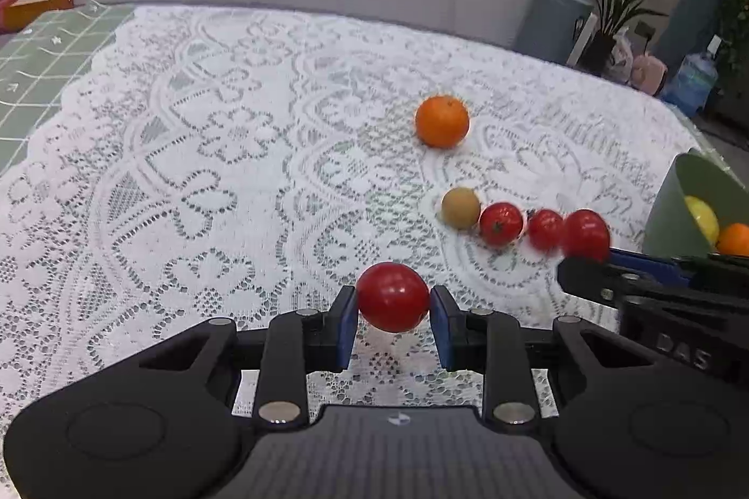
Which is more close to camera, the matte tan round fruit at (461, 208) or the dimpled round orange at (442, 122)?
The matte tan round fruit is nearer.
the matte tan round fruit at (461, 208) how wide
Somewhere near 0.026 m.
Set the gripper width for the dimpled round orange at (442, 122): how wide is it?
Close to 0.045 m.
